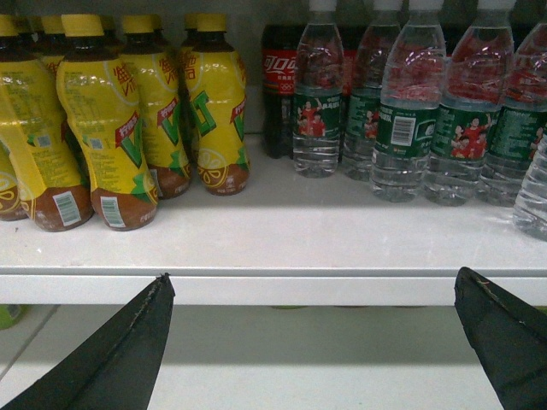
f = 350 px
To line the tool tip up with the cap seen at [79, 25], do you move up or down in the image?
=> Up.
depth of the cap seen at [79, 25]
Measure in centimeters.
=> 28.0 cm.
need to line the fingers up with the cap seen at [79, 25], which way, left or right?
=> Left.
